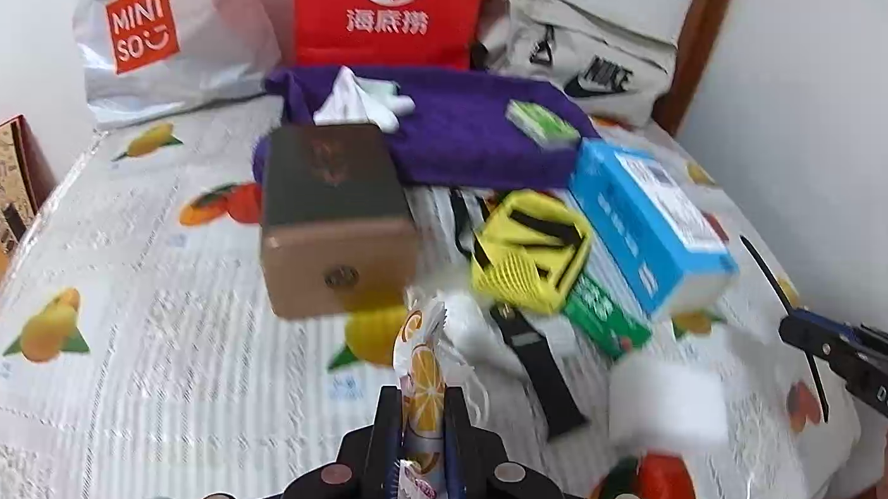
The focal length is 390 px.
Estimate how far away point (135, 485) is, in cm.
14.0
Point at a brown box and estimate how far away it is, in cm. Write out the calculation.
Pixel: (339, 241)
Edge pixels: (263, 222), (411, 219)
Span in the image = √((411 - 263)² + (222 - 219)²) = 148 px
Physical span ≈ 7.4 cm
Depth = focal length · physical span / span in the image = 390 · 7.4 / 148 = 19.5 cm
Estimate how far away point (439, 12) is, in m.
0.378
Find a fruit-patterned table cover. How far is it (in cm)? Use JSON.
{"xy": [135, 378], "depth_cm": 17.4}
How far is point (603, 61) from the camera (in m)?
0.432
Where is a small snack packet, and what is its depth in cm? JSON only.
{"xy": [417, 367], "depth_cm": 12.2}
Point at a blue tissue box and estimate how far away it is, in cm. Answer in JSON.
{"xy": [673, 258], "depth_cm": 22.4}
